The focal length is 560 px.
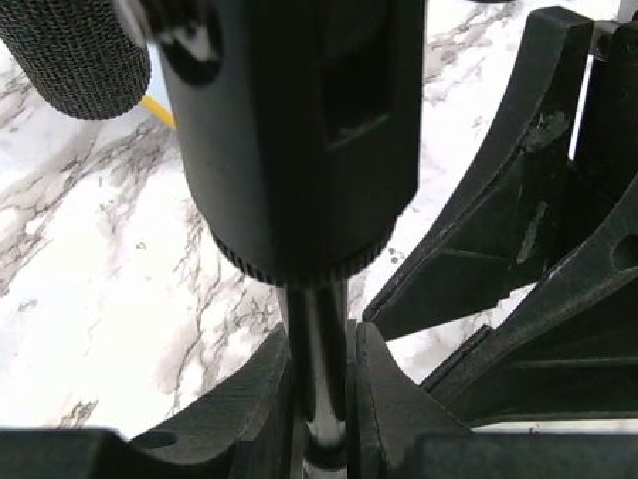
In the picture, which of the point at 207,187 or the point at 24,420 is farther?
the point at 24,420

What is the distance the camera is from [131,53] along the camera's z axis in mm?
168

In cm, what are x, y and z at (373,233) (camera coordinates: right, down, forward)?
(0.8, -0.1, 7.7)

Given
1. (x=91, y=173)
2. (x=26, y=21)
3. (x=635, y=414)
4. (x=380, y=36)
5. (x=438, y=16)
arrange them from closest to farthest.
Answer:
(x=380, y=36)
(x=26, y=21)
(x=635, y=414)
(x=91, y=173)
(x=438, y=16)

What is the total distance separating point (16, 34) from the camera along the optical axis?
145mm

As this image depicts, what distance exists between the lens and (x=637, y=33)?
145 millimetres

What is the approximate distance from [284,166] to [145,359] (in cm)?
30.4

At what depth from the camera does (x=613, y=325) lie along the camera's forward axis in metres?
0.155

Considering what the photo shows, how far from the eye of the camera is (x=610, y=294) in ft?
0.443

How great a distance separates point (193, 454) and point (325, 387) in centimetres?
5.1

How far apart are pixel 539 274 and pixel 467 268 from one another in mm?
36

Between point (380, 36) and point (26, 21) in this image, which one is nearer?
point (380, 36)

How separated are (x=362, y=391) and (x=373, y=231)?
0.033m

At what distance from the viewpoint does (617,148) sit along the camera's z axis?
0.533 feet

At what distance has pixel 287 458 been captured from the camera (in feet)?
0.323

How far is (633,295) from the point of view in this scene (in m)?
0.149

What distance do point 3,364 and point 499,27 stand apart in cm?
45.0

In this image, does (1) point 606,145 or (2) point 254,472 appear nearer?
(2) point 254,472

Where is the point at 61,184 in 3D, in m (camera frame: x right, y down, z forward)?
(-0.183, -0.038, 0.408)

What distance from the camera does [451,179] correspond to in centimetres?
39.7

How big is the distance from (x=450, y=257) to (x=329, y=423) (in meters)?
0.085

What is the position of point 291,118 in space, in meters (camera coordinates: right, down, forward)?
(-0.003, -0.013, 0.062)

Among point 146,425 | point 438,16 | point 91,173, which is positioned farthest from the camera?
point 438,16
